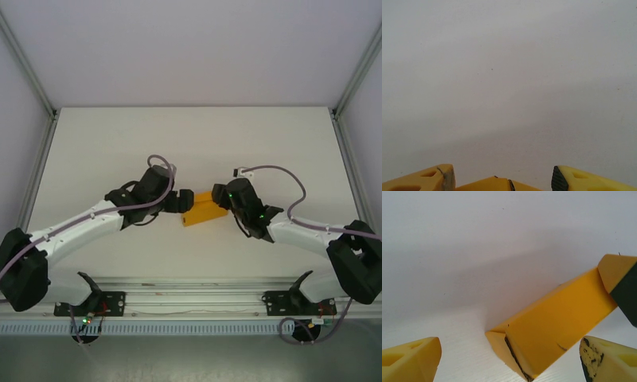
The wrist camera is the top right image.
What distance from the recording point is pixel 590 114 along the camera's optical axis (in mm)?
189

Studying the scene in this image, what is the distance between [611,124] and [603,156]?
0.029m

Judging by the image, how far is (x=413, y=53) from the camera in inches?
13.73

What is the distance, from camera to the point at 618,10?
0.750 ft

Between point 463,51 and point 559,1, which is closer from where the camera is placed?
point 559,1

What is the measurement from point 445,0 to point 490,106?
0.266m

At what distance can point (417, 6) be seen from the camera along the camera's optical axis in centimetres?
42.3

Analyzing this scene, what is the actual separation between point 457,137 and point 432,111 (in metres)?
0.063

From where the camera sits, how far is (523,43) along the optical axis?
0.261 m

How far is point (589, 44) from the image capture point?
223 mm

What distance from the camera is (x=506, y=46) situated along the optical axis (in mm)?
269

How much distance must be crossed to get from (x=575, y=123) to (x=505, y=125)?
0.073 meters

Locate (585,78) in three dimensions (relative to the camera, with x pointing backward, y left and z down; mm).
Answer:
(-207, -78, -17)

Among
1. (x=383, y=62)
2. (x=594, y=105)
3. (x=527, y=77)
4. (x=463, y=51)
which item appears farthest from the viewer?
(x=383, y=62)

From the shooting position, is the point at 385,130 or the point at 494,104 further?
the point at 385,130

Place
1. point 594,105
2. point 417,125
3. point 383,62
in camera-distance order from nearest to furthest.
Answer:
point 594,105 < point 417,125 < point 383,62

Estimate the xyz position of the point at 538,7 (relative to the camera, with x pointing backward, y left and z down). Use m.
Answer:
(-0.279, -0.040, -0.121)

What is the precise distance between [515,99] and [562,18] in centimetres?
12.1

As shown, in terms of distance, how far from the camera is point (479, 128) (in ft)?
0.749

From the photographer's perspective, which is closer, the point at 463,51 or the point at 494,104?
the point at 494,104

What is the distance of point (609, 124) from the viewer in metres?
0.179

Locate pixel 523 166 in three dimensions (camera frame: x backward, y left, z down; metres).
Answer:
(-0.190, -0.014, 0.069)

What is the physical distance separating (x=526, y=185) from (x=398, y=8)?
48.0 cm
